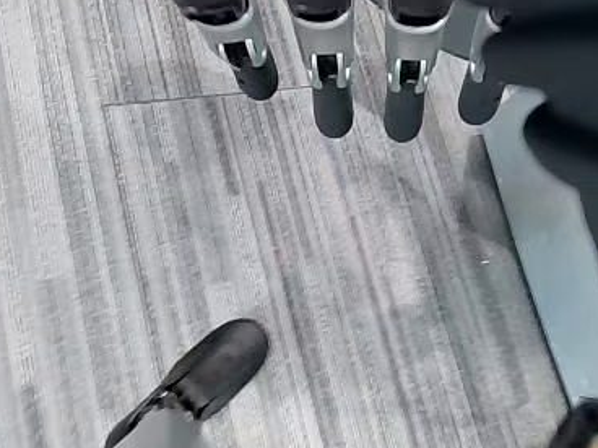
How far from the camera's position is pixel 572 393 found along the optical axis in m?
0.550

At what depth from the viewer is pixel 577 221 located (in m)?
0.491

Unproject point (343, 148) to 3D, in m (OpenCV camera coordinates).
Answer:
(0.055, -0.092, 0.613)

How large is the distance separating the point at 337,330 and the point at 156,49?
373 millimetres

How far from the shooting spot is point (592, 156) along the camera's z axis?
2.95 inches

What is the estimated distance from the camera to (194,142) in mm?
582

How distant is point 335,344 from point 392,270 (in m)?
0.107

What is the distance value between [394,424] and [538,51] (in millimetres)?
553

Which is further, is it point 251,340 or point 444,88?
point 444,88

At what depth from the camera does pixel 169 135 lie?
578 mm

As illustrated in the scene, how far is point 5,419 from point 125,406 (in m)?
0.094

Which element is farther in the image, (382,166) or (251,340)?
(382,166)

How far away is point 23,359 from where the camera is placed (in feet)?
1.669

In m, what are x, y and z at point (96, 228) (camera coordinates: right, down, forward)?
(-0.195, 0.003, 0.544)

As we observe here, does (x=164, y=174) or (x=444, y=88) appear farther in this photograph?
(x=444, y=88)

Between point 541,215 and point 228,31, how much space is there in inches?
20.18

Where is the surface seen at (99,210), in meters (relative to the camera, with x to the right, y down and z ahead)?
(-0.194, -0.015, 0.549)

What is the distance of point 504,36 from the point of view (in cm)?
6.0

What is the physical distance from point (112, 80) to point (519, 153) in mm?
458

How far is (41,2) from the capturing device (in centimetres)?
58.9

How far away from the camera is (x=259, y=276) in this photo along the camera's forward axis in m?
0.560
